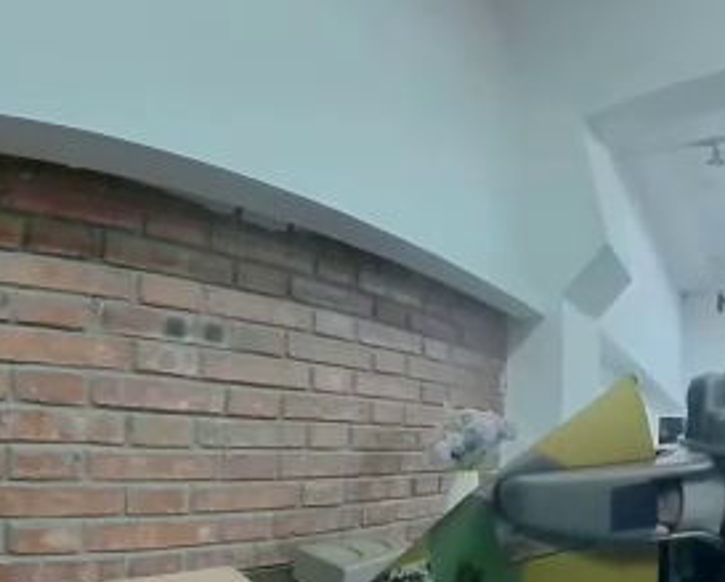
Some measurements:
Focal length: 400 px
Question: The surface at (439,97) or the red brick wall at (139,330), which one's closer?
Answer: The red brick wall at (139,330)

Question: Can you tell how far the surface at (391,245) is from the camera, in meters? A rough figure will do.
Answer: About 0.89 meters

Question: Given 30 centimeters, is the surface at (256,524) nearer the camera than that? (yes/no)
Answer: No

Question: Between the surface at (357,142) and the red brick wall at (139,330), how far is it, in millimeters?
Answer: About 545 millimeters

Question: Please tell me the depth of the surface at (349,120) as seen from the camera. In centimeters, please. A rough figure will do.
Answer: About 82 centimeters

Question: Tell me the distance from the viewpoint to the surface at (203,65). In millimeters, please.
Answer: About 610 millimeters

